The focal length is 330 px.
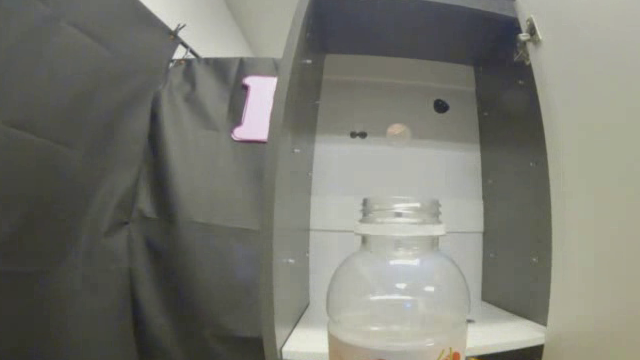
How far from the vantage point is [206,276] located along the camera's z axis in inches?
33.27

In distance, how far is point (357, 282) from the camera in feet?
0.380

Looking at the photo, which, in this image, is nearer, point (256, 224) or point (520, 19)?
point (520, 19)

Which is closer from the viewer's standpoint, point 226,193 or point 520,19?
point 520,19

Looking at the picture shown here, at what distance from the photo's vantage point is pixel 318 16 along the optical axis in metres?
0.508

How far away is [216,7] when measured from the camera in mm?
2152

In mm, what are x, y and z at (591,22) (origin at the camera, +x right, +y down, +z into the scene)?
(294, -221, 224)

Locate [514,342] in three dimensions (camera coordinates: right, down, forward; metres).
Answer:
(0.220, 0.219, 0.278)

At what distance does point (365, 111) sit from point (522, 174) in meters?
0.345

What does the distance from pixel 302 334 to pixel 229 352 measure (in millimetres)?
572

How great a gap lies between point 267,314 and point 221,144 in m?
0.885

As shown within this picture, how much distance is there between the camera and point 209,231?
2.944ft

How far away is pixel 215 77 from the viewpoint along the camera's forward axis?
122.7 centimetres

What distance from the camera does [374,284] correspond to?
11.1cm

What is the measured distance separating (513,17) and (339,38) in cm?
34.2

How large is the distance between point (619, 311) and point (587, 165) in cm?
18.2

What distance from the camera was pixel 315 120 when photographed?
0.615 metres

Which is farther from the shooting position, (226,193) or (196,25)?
(196,25)

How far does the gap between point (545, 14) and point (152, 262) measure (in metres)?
1.129

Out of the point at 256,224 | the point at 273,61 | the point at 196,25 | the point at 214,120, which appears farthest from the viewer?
the point at 196,25

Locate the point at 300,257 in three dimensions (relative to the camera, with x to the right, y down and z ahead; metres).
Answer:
(-0.033, 0.136, 0.485)

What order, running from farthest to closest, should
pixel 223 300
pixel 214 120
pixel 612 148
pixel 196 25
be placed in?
pixel 196 25, pixel 214 120, pixel 223 300, pixel 612 148

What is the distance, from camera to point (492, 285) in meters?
0.485
